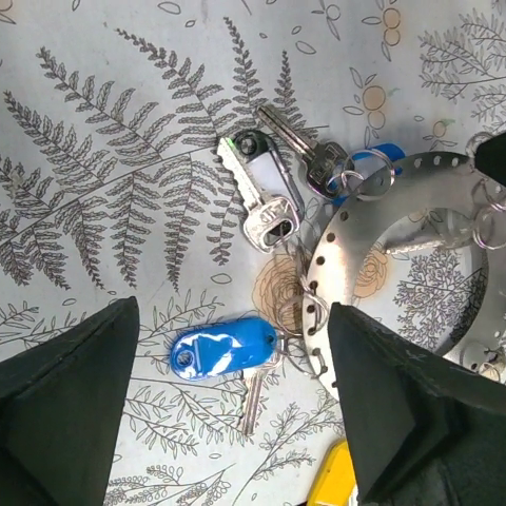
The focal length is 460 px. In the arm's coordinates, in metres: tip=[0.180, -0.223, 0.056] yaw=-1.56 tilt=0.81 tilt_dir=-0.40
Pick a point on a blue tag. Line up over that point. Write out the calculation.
Blue tag: pixel (222, 349)
Spot straight below the gripper: (191, 286)
Offset right in the picture ≈ 0.013 m
Offset up in the picture ≈ -0.029 m
Picture right, in the arm's axes = (cos(yaw), sin(yaw)) = (cos(-1.56), sin(-1.56)) = (0.011, -1.000)
Picture up, in the arm's axes = (-sin(yaw), cos(yaw)) = (1.000, 0.011)
Move = offset right × picture right + offset up × picture up = 0.013 × (0.011, -1.000) + (-0.029) × (1.000, 0.011) = (-0.029, -0.013) m
Goal = tip + move = (0.180, -0.223) + (-0.029, -0.013) = (0.151, -0.236) m
Distance to move = √((-0.029)² + (-0.013)²) = 0.032 m
Already lined up (within 0.02 m)? 0.032 ≥ 0.02, so no
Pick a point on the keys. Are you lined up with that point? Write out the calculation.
Keys: pixel (259, 201)
Spot straight below the gripper: (191, 286)
Offset right in the picture ≈ 0.030 m
Offset up in the picture ≈ 0.035 m
Picture right, in the arm's axes = (cos(yaw), sin(yaw)) = (cos(-1.56), sin(-1.56)) = (0.011, -1.000)
Picture up, in the arm's axes = (-sin(yaw), cos(yaw)) = (1.000, 0.011)
Move = offset right × picture right + offset up × picture up = 0.030 × (0.011, -1.000) + 0.035 × (1.000, 0.011) = (0.035, -0.030) m
Goal = tip + move = (0.180, -0.223) + (0.035, -0.030) = (0.215, -0.253) m
Distance to move = √(0.035² + (-0.030)²) = 0.046 m
Lined up (within 0.02 m)? 0.046 ≥ 0.02, so no
